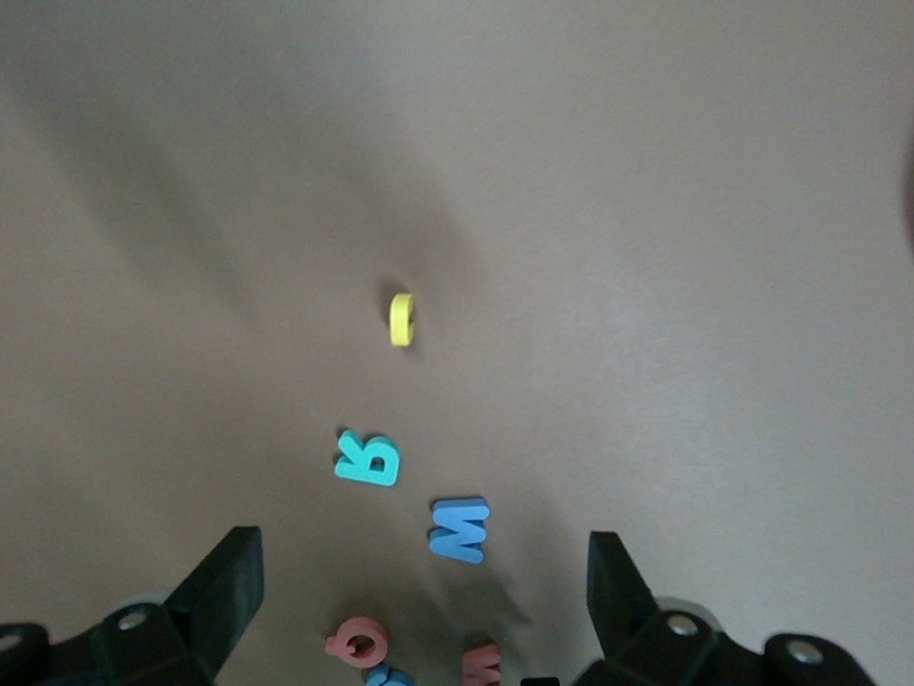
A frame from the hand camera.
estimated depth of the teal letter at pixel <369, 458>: 30.0 cm
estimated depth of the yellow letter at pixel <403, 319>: 26.4 cm
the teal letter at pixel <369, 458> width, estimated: 3.3 cm
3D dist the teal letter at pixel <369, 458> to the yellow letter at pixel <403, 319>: 8.5 cm
